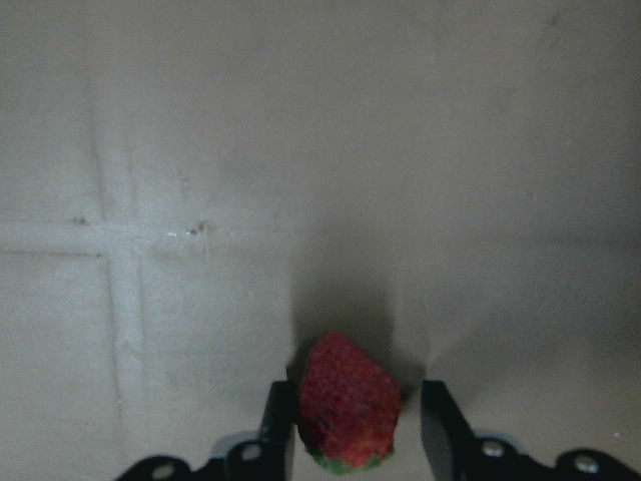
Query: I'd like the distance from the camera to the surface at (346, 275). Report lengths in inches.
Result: ~5.7 in
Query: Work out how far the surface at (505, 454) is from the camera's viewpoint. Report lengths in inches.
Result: ~4.3 in
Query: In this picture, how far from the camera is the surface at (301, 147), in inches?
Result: ~5.3 in
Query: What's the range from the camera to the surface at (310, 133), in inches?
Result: ~5.3 in
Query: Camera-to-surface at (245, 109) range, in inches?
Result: ~5.2 in
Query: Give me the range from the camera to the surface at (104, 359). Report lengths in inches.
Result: ~6.1 in
